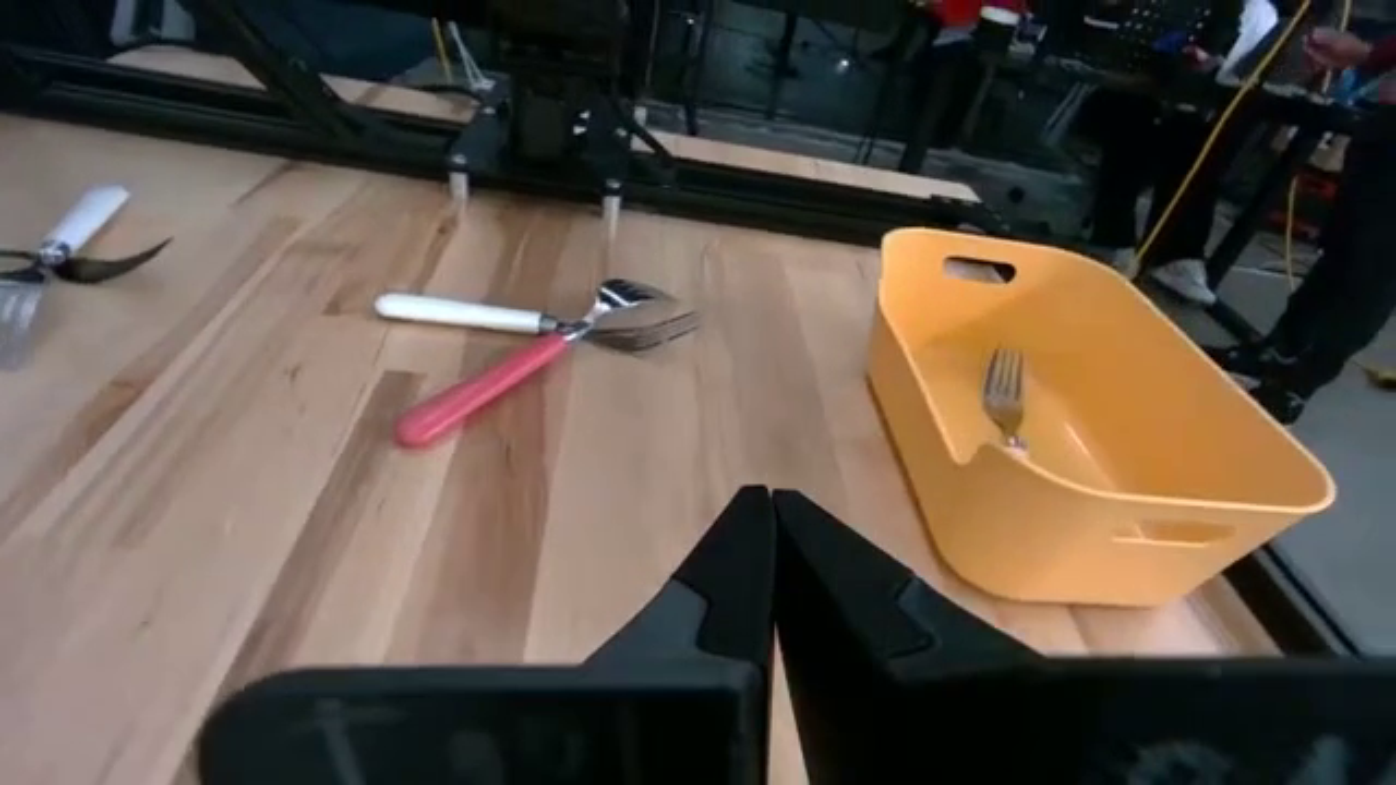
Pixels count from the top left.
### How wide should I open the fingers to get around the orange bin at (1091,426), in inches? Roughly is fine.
8 inches

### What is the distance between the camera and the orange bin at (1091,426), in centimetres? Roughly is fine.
39 centimetres

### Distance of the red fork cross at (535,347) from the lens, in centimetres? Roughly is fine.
36 centimetres

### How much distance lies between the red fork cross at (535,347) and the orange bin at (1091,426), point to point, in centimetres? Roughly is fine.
30 centimetres

